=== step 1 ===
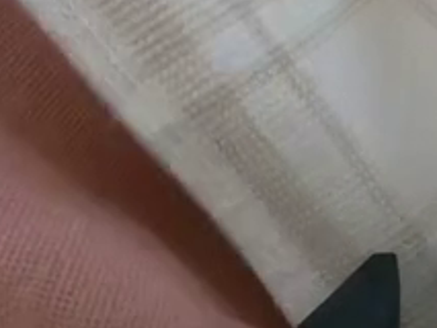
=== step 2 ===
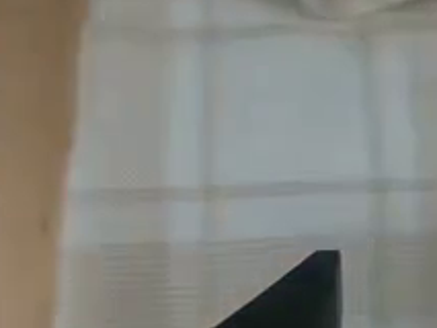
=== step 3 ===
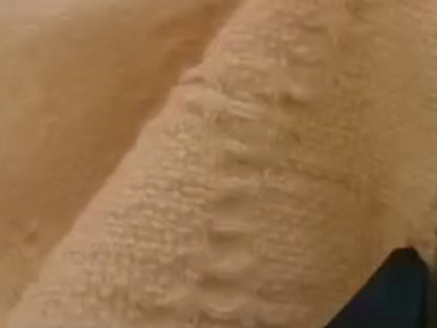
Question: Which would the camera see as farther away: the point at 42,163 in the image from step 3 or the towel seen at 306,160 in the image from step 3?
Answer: The point at 42,163 in the image from step 3

